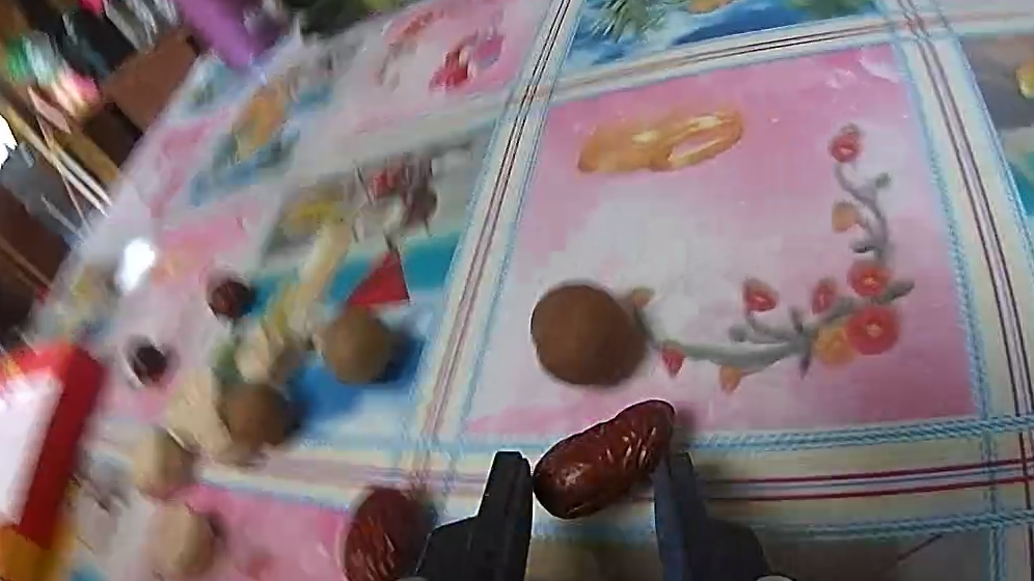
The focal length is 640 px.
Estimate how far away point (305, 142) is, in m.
0.314
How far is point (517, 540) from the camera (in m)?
0.095
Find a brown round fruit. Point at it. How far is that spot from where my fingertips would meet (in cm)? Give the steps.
Where the fingertips would meet: pixel (597, 481), depth: about 12.9 cm
Brown round fruit: pixel (590, 340), depth: about 14.2 cm
Forward = object depth - fingertip depth = 14.2 - 12.9 = 1.3 cm
Right of the fingertips: about -0.1 cm
Down from the fingertips: about -2.9 cm
Distance = sqrt(forward^2 + right^2 + down^2) = sqrt(1.3^2 + (-0.1)^2 + (-2.9)^2) = 3.2 cm
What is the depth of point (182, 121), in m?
0.481
